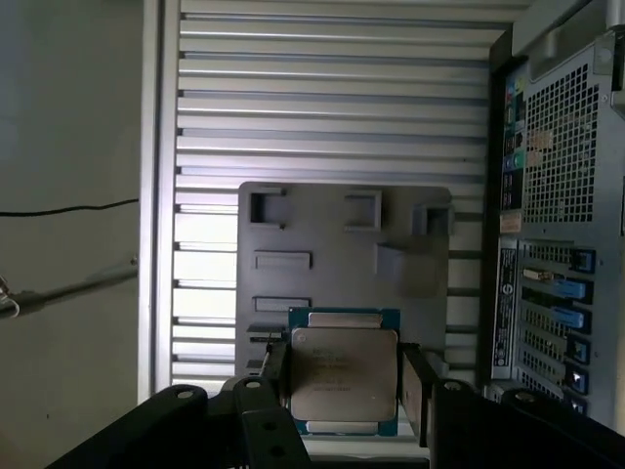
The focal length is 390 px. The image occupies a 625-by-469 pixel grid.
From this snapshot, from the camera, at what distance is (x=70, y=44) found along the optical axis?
4.079ft

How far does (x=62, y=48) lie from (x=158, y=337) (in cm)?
128.6

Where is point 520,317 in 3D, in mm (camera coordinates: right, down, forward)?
(201, 75, 371)

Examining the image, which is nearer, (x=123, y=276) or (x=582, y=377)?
(x=582, y=377)

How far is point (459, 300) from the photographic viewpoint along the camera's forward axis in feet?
1.327

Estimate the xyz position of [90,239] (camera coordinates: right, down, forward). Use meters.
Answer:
(-0.734, 0.002, 1.259)

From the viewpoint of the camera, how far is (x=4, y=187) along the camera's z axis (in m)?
1.259

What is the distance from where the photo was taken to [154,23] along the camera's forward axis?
1.308ft

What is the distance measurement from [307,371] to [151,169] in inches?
12.72

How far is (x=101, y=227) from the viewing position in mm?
1258

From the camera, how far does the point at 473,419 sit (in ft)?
0.324

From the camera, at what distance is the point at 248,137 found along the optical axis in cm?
40.2

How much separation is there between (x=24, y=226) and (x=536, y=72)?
148.1 cm

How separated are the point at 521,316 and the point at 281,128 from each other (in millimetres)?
302

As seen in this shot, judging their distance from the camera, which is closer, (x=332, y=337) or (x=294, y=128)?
(x=332, y=337)

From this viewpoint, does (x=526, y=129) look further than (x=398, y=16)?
No

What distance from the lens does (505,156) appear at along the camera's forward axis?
37.3 centimetres

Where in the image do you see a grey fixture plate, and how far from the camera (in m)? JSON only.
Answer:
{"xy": [343, 234], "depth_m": 0.396}
